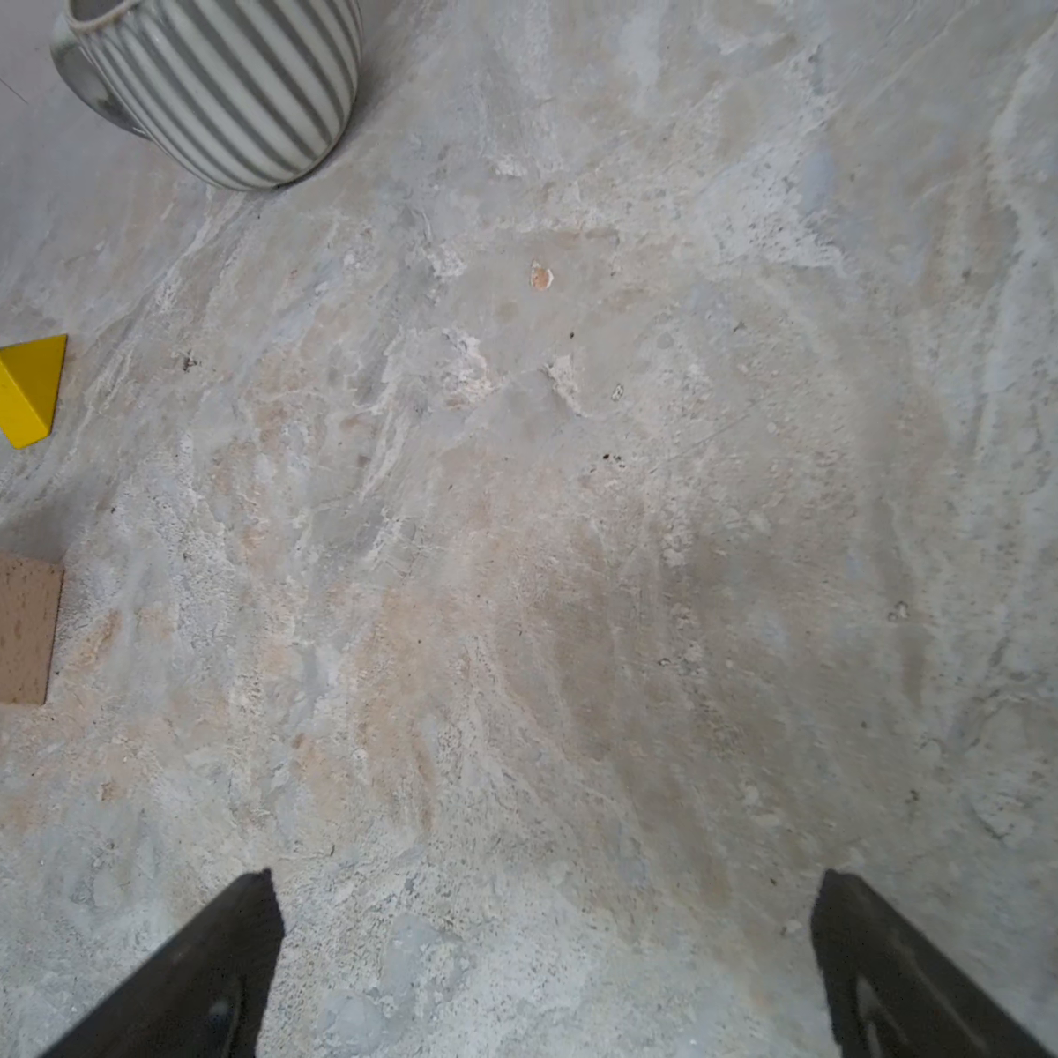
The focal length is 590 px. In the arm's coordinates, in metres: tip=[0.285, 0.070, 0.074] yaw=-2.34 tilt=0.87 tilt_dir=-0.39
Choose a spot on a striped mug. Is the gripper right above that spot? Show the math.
Striped mug: at (224, 78)
Spot straight below the gripper: (637, 862)
Gap right in the picture ≈ -0.123 m
Gap up in the picture ≈ 0.247 m
Picture right, in the arm's axes = (cos(yaw), sin(yaw)) = (cos(-2.34), sin(-2.34)) = (-0.696, -0.718)
Picture up, in the arm's axes = (-sin(yaw), cos(yaw)) = (0.718, -0.696)
Move = gap right × picture right + gap up × picture up = -0.123 × (-0.696, -0.718) + 0.247 × (0.718, -0.696) = (0.263, -0.084) m
Target = tip + move = (0.285, 0.070) + (0.263, -0.084) = (0.548, -0.014) m
Distance to move = √(0.263² + (-0.084)²) = 0.276 m
Lined up (within 0.02 m)? 0.276 ≥ 0.02, so no
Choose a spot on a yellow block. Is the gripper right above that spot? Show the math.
Yellow block: at (12, 376)
Spot straight below the gripper: (637, 862)
Gap right in the picture ≈ -0.295 m
Gap up in the picture ≈ 0.199 m
Picture right, in the arm's axes = (cos(yaw), sin(yaw)) = (cos(-2.34), sin(-2.34)) = (-0.696, -0.718)
Picture up, in the arm's axes = (-sin(yaw), cos(yaw)) = (0.718, -0.696)
Move = gap right × picture right + gap up × picture up = -0.295 × (-0.696, -0.718) + 0.199 × (0.718, -0.696) = (0.348, 0.073) m
Target = tip + move = (0.285, 0.070) + (0.348, 0.073) = (0.633, 0.143) m
Distance to move = √(0.348² + 0.073²) = 0.356 m
Lined up (within 0.02 m)? 0.356 ≥ 0.02, so no
